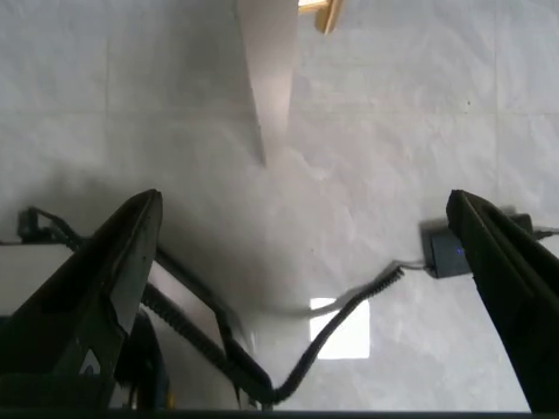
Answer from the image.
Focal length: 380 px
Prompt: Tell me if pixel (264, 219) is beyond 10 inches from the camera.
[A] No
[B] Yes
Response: [B]

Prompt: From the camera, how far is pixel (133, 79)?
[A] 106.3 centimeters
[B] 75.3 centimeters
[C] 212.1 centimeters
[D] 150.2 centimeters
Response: [B]

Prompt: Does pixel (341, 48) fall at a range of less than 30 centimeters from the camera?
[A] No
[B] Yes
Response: [A]

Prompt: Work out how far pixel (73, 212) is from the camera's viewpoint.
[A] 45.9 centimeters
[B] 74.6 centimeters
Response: [B]

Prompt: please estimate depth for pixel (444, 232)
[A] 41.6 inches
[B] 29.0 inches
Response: [B]

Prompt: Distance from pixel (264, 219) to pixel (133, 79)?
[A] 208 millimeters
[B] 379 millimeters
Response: [B]

